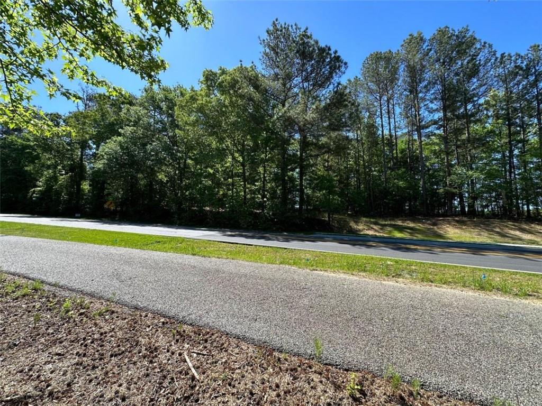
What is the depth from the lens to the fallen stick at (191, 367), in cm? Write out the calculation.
Opposite edges: (184, 352), (198, 380)
Physical size parallel to the image plane ~ 27.9 cm
Size in pixels = sqrt((198 - 184)**2 + (380 - 352)**2) = 31 px
Focal length ~ 230 px
Distance = focal length * physical size / size in pixels = 230 * 27.9 / 31 = 207.0 cm
